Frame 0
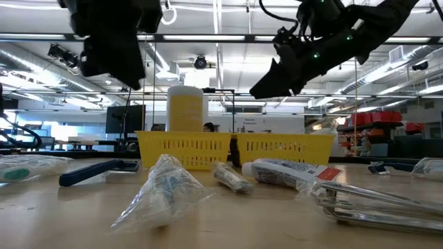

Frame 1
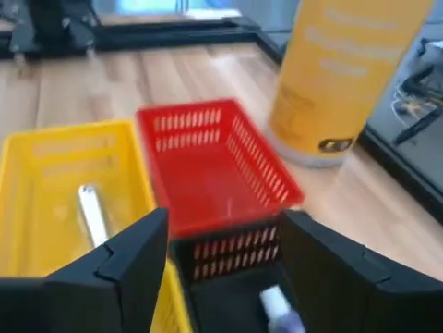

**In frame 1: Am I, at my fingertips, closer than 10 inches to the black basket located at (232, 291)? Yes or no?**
yes

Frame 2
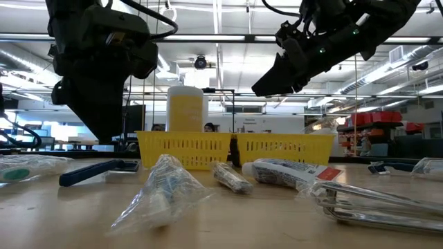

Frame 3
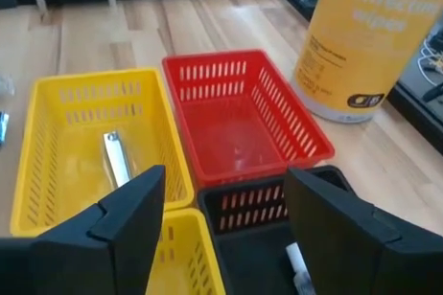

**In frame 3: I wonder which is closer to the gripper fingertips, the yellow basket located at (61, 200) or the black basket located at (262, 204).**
black basket

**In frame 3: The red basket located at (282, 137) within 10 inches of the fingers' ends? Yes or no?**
yes

